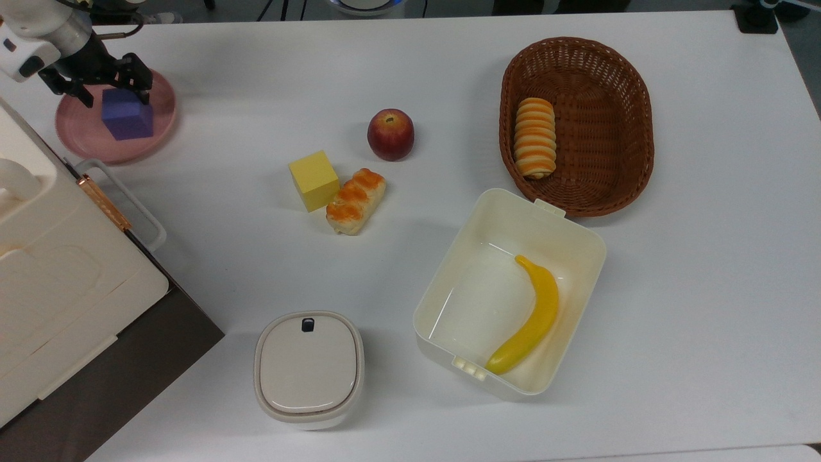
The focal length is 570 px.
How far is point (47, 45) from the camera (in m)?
0.73
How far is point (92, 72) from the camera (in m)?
0.81
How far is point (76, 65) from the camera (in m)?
0.79
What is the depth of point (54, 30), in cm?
71.6
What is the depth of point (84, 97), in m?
0.91
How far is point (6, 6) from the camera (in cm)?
66.2
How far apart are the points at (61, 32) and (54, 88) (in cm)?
17.7
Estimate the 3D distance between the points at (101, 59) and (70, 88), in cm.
11.1
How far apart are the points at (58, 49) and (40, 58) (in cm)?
2.5
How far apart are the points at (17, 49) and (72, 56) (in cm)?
6.4
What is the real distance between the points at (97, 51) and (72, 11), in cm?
7.9
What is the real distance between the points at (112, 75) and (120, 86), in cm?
2.3
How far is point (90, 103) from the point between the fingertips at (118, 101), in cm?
4.3
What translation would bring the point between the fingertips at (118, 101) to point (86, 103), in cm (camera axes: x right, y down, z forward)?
-4.2, 0.8, -1.8
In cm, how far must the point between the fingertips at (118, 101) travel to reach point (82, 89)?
5.3
